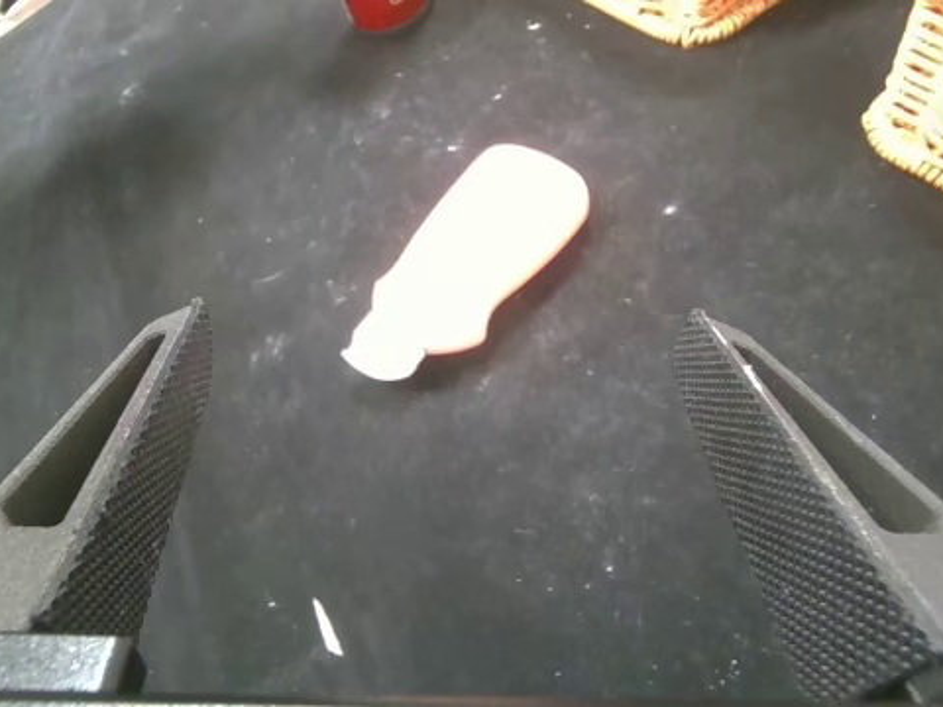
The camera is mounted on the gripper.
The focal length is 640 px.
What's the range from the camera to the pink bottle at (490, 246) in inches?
10.1 in

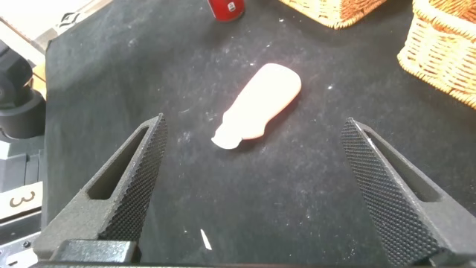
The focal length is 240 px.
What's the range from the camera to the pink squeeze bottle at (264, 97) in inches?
10.7 in

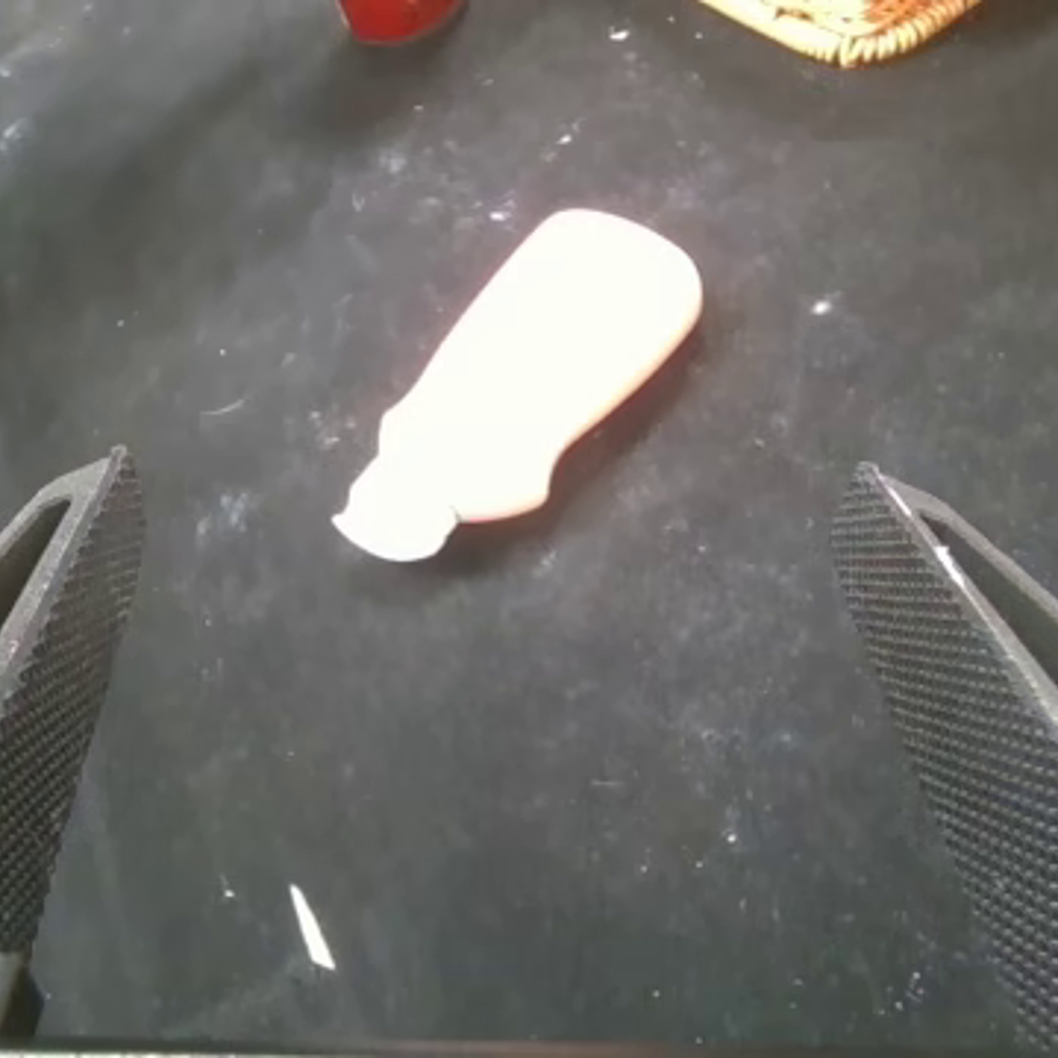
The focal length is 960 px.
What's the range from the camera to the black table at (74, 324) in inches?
15.0 in

